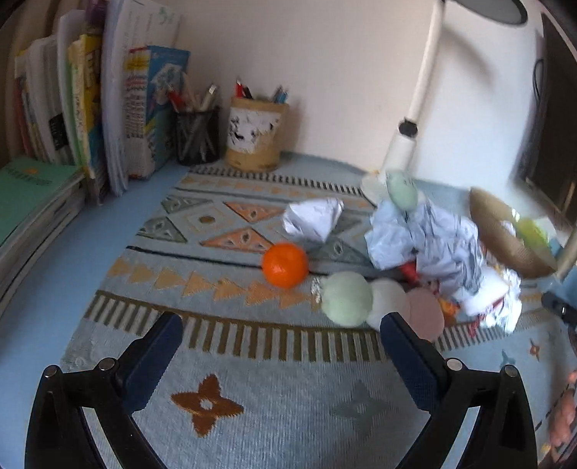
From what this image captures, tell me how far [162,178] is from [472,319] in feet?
1.491

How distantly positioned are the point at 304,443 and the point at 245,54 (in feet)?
1.649

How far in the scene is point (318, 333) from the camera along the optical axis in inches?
6.53

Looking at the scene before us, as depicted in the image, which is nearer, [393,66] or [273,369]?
[273,369]

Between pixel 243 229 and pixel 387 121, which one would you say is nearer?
pixel 243 229

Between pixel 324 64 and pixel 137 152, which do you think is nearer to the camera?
pixel 137 152

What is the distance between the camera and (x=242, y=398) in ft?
0.387

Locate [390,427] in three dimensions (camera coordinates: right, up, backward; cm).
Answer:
(7.0, -12.8, -10.8)

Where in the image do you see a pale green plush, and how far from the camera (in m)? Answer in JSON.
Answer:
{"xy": [345, 299], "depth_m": 0.166}

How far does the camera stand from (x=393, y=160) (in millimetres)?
371

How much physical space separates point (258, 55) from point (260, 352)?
1.430 ft

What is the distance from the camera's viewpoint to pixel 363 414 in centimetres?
11.6

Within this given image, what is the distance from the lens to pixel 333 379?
13.7 cm

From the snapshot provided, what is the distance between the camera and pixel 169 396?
0.107 m

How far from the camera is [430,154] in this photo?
430mm

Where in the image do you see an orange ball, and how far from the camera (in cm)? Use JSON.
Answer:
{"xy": [285, 264], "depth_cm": 18.6}

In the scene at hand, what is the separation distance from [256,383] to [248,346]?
1.10 inches

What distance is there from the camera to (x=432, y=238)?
0.194 meters

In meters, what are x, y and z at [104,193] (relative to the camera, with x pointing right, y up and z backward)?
(-0.253, 0.061, -0.252)
